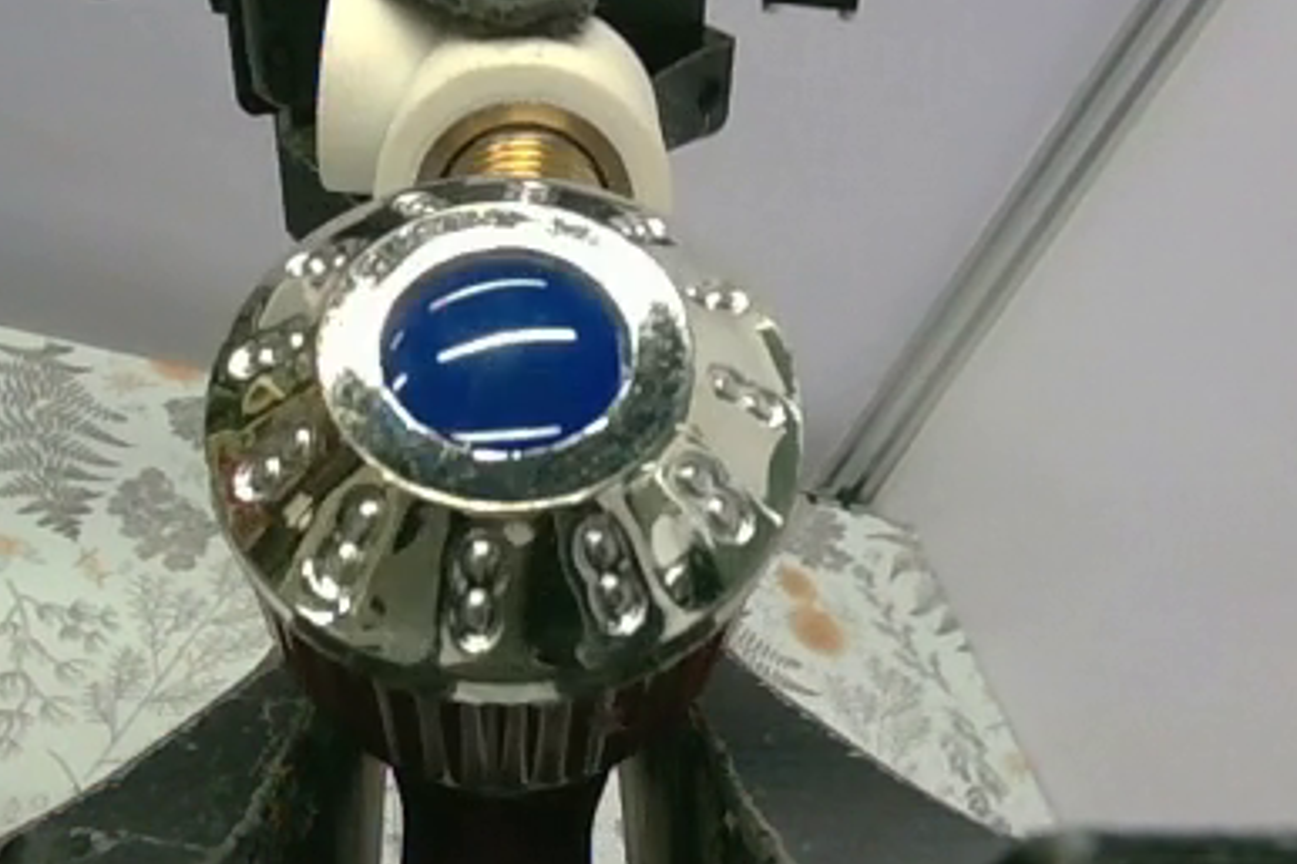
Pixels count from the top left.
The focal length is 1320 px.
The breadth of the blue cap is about 0.6 inches.
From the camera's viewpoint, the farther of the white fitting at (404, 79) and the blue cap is the white fitting.
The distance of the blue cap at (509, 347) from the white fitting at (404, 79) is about 4.2 inches.
